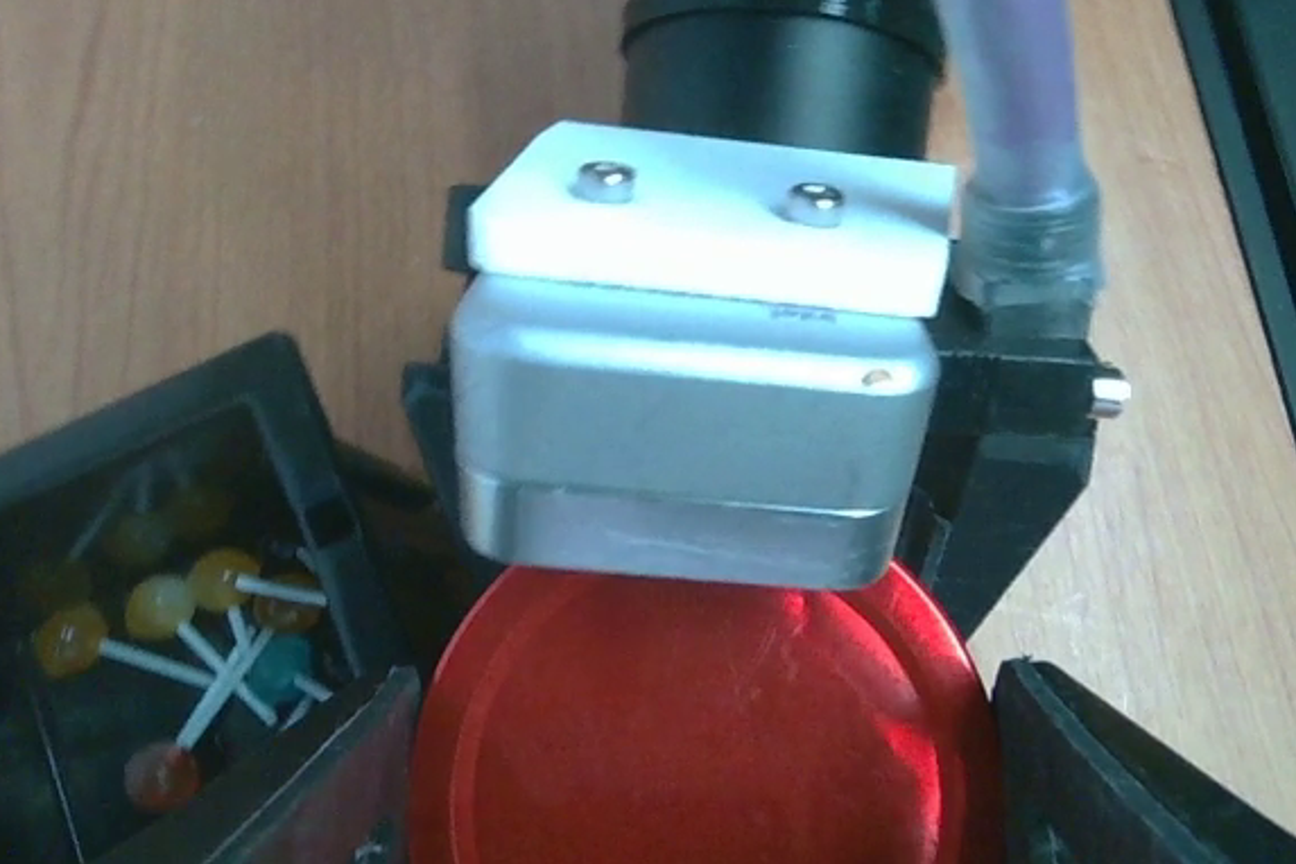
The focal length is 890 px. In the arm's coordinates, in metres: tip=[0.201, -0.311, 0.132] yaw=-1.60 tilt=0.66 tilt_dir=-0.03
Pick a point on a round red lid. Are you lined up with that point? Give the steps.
Round red lid: pixel (659, 758)
Spot straight below the gripper: (710, 725)
Gap right in the picture ≈ -0.006 m
Gap up in the picture ≈ -0.003 m
Picture right, in the arm's axes = (cos(yaw), sin(yaw)) = (cos(-1.60), sin(-1.60)) = (-0.029, -1.000)
Picture up, in the arm's axes = (-sin(yaw), cos(yaw)) = (1.000, -0.029)
Move = gap right × picture right + gap up × picture up = -0.006 × (-0.029, -1.000) + (-0.003) × (1.000, -0.029) = (-0.003, 0.006) m
Goal = tip + move = (0.201, -0.311) + (-0.003, 0.006) = (0.198, -0.305) m
Distance to move = √((-0.003)² + 0.006²) = 0.007 m
Lined up (within 0.02 m)? 0.007 < 0.02, so yes
